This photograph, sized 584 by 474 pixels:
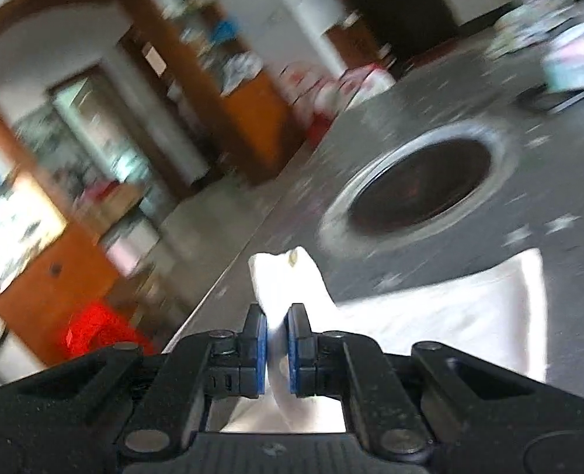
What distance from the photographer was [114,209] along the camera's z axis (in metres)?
4.01

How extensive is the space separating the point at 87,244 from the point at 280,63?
2.56 meters

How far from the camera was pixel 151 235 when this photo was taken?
426.6 centimetres

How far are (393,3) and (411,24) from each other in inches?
11.79

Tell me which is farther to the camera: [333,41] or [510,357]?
[333,41]

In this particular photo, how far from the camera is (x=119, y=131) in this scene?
4.89 meters

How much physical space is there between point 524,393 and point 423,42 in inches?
187.22

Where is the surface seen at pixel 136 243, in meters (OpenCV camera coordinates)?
(-1.545, 0.073, 4.122)

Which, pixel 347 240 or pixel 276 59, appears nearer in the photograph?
pixel 347 240

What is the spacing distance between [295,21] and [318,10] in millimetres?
481

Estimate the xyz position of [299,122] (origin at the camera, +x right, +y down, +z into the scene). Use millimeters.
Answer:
(73, -1095, 4048)

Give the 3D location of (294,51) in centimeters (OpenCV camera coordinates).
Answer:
(3.2, -169.8, 372.5)

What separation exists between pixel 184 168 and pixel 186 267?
212.6 cm

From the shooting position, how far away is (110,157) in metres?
5.07

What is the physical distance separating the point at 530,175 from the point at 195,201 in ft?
15.64

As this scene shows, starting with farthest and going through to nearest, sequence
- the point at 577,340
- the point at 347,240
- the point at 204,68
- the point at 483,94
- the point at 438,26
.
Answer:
the point at 438,26
the point at 204,68
the point at 483,94
the point at 347,240
the point at 577,340

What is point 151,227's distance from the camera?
4290mm

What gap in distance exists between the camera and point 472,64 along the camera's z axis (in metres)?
0.81

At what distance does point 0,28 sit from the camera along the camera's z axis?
84.92 inches

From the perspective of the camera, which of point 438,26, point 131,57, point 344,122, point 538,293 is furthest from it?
point 131,57

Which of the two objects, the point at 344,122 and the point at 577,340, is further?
the point at 344,122

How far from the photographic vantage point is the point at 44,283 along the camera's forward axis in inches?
75.79

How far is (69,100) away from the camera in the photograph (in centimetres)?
434.9
